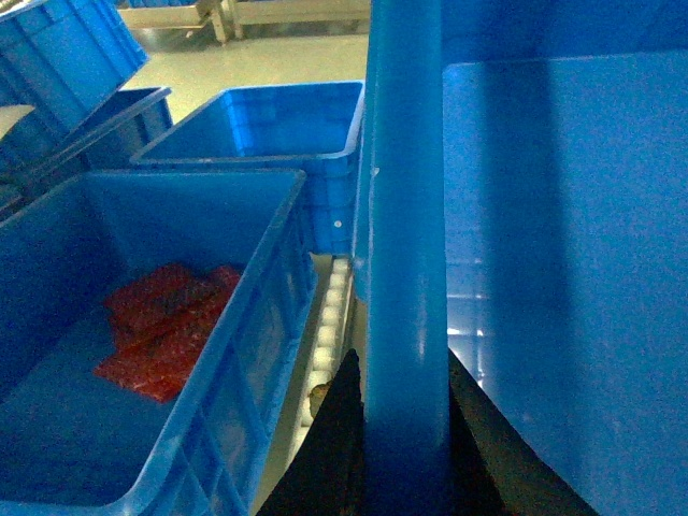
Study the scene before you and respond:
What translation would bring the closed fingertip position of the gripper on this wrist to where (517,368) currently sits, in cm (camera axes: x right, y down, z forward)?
(7.4, 2.9, 12.1)

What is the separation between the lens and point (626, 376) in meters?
0.221

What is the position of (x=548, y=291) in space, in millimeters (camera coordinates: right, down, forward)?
(104, 13, 233)

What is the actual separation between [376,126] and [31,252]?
0.580m

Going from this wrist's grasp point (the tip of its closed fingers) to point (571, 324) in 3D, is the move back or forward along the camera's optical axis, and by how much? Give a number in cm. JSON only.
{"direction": "forward", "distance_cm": 12.6}

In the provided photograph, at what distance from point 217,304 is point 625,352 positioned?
1.513 ft

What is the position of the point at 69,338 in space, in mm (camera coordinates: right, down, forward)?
(-367, 90, 551)

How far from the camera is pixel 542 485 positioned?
6.4 cm

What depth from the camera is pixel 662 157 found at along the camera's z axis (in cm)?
26.5

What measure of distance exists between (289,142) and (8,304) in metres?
0.641

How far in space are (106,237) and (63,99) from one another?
0.887 feet

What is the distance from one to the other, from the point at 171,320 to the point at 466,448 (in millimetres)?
524

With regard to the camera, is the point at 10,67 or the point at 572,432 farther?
the point at 10,67

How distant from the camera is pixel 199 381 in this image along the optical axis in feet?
0.925

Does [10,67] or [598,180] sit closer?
[598,180]

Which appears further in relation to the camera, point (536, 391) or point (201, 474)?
point (201, 474)

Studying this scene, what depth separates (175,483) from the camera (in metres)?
0.252

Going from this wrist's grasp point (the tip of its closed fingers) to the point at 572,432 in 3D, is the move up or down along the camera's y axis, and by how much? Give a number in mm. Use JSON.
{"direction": "down", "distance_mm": 60}

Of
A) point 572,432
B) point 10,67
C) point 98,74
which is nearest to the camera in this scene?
point 572,432

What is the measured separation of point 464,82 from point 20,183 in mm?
628

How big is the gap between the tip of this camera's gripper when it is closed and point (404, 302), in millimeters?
24

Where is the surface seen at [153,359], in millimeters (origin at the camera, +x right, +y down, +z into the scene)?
(-229, 104, 488)

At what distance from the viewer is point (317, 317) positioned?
587 millimetres

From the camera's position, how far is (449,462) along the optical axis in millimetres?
76

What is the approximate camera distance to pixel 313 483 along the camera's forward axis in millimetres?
65

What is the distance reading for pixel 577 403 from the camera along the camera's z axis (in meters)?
0.221

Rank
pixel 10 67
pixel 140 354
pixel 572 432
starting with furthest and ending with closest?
pixel 10 67, pixel 140 354, pixel 572 432
